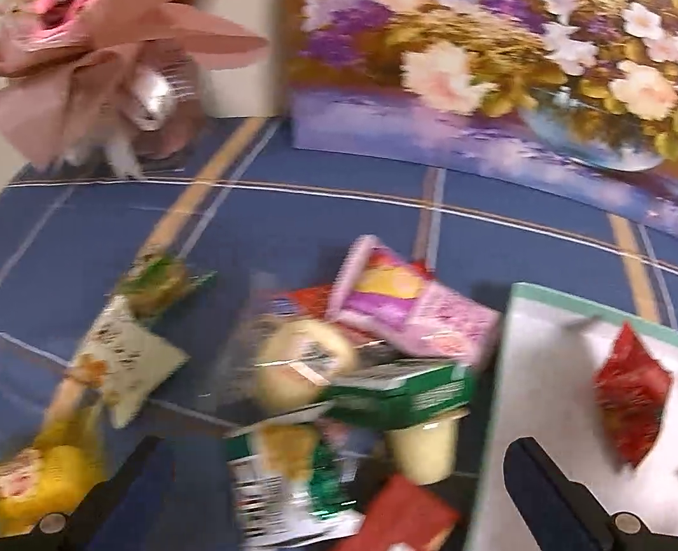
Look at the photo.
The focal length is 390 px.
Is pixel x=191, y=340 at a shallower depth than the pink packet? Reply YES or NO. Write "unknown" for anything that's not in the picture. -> NO
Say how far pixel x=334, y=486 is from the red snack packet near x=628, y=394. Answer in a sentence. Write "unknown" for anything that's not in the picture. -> It's about 175 mm.
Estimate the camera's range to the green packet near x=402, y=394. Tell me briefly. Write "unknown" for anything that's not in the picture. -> 162 mm.
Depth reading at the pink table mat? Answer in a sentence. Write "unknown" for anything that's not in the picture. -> unknown
